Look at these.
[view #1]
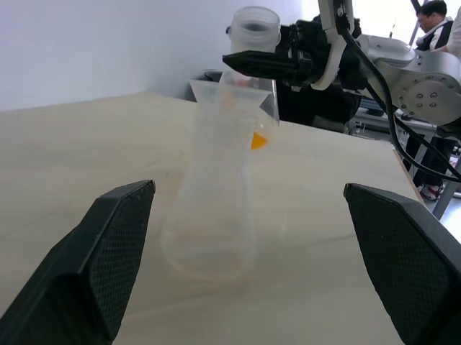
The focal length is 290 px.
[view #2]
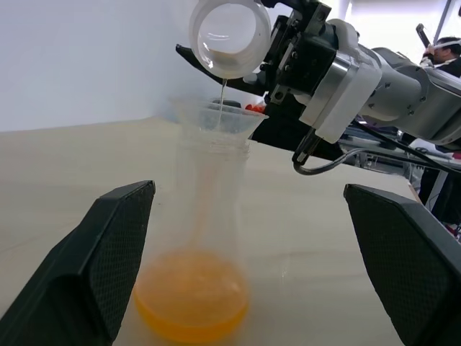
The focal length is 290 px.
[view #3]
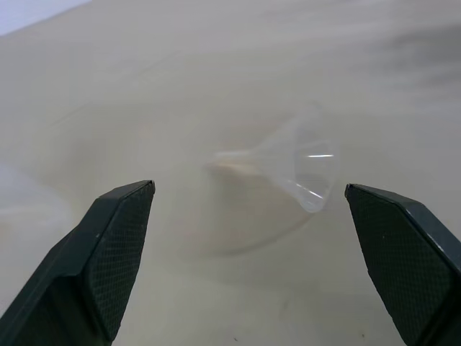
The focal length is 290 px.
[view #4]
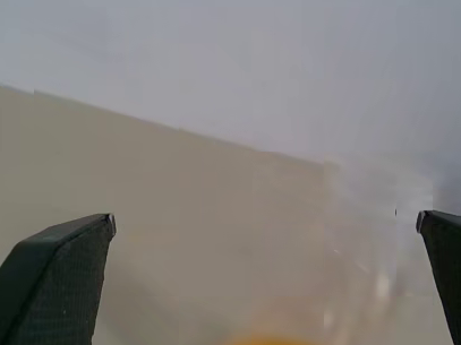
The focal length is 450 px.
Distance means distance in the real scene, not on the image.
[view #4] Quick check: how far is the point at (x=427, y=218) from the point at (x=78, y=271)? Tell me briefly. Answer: About 2.9 in apart.
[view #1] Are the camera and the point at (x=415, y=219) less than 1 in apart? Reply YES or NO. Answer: NO
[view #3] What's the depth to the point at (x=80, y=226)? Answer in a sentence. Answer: Its depth is about 2.6 in.
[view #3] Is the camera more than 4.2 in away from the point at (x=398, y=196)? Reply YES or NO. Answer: NO
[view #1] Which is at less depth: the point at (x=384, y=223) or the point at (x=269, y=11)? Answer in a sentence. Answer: The point at (x=384, y=223) is nearer the lens.
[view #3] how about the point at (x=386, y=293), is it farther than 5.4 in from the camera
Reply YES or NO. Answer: NO
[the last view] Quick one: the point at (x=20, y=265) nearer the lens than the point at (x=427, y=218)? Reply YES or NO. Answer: YES
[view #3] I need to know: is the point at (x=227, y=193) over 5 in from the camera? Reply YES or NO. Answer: YES
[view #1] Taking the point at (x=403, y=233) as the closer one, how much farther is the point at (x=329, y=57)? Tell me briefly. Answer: By about 7.1 in.
